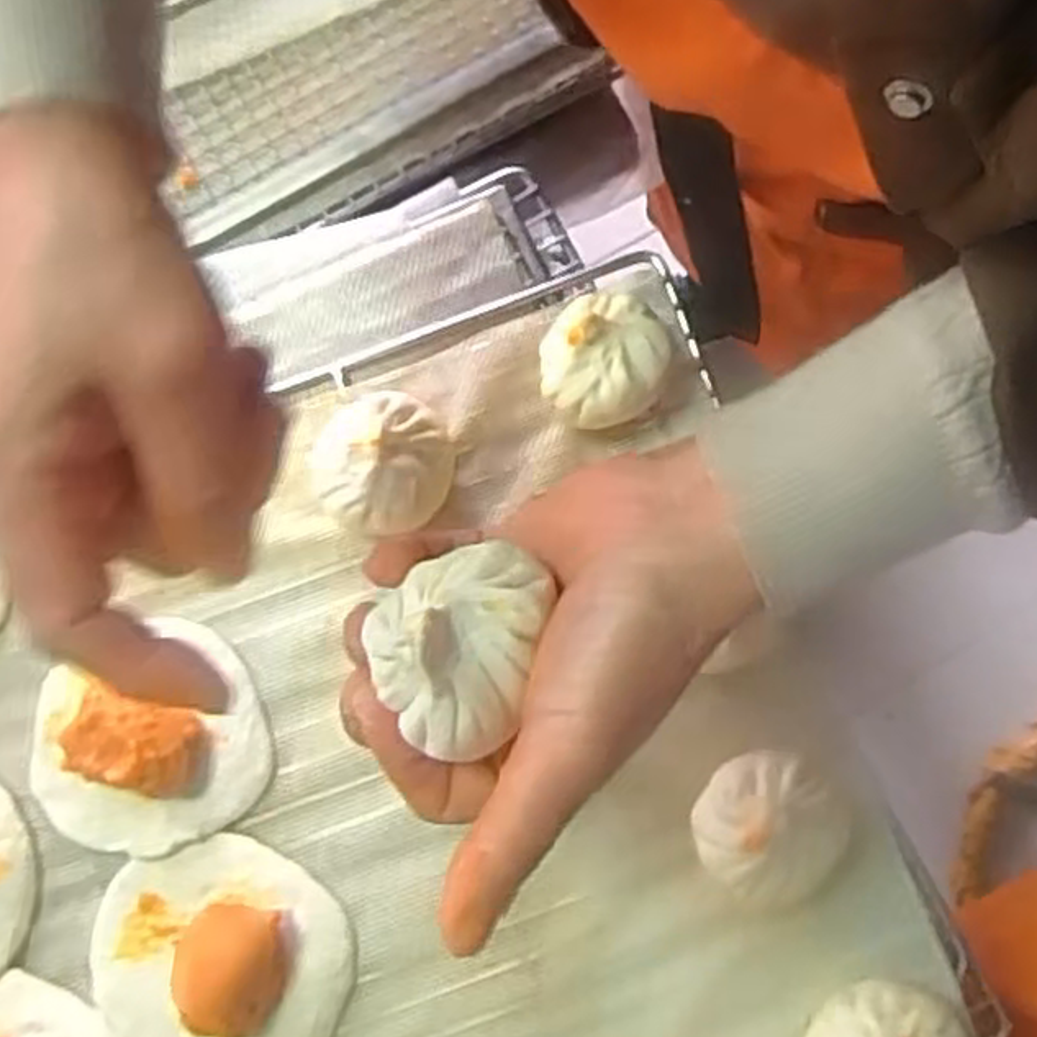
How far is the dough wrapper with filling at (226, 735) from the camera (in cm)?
43.3
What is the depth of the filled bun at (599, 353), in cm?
45.9
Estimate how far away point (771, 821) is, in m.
0.391
